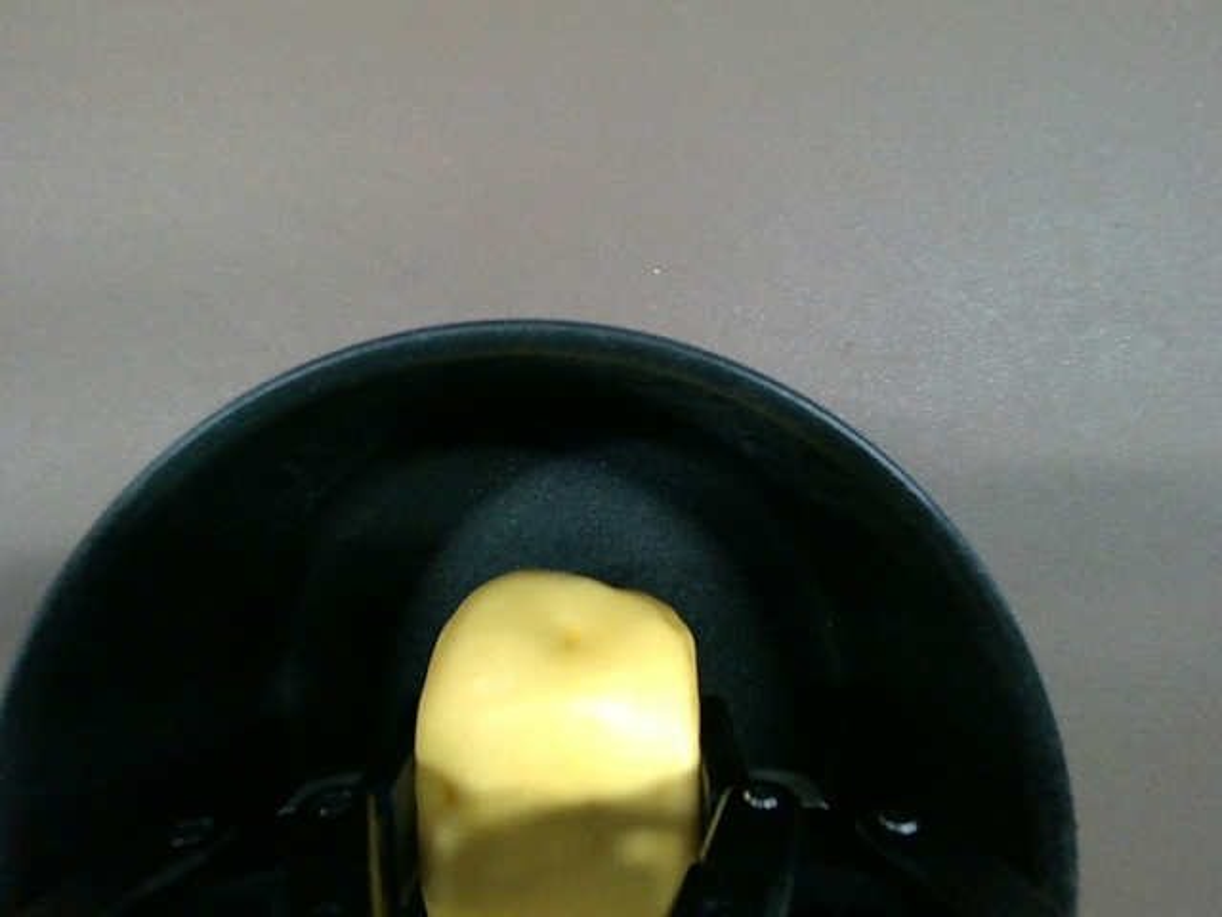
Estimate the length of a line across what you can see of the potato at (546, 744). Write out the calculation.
True size ≈ 5.0 cm
Endpoints: (417, 744), (697, 744)
Size in pixels = 697 − 417 = 280 px
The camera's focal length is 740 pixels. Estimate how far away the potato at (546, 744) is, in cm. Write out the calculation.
Depth = focal length × true size / size in pixels = 740 × 5.0 / 280 = 13.2 cm
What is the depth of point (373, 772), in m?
0.126
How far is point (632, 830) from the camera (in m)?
0.125
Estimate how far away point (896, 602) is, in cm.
15.2
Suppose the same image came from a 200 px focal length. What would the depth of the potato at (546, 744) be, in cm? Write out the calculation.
Depth = focal length × true size / size in pixels = 200 × 5.0 / 280 = 3.6 cm
